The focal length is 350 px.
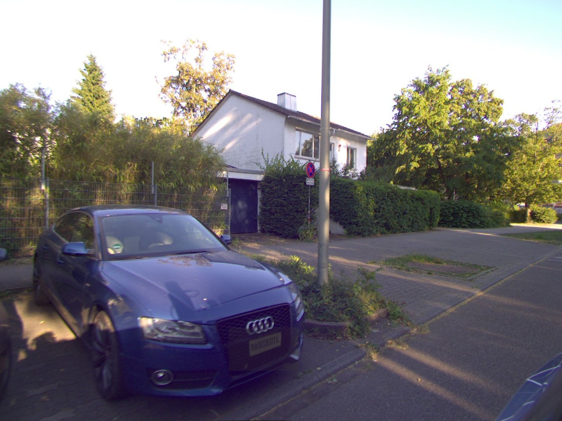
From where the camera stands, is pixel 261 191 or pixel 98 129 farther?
pixel 261 191

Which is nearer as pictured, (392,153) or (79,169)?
(79,169)

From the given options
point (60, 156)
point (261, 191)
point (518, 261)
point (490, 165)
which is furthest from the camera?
point (490, 165)

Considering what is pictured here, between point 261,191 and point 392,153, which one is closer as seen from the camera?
point 261,191

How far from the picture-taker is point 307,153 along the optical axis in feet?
74.9

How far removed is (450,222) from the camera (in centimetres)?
2692

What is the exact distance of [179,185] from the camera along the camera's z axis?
9983 millimetres

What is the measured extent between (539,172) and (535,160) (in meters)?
2.61

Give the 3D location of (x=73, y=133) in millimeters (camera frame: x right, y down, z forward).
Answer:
(-4976, -1784, 8010)

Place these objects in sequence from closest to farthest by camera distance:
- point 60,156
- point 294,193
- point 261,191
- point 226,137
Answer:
point 60,156
point 294,193
point 261,191
point 226,137

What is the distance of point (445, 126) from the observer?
29626 mm

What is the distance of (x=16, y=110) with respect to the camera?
7030 mm

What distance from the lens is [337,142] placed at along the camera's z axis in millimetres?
23781

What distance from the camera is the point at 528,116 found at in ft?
115

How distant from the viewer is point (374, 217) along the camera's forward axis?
16238 mm

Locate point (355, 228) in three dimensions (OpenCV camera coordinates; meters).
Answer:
(3.19, 0.75, 15.30)

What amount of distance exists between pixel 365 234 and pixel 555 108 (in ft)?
103

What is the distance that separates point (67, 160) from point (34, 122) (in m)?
1.09

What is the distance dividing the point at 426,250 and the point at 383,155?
86.0 feet

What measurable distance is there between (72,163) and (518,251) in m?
13.7

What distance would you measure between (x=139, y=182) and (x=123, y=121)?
66.6 inches

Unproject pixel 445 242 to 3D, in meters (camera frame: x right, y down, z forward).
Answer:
(6.40, 1.19, 14.09)

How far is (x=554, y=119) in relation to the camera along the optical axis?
3493 cm
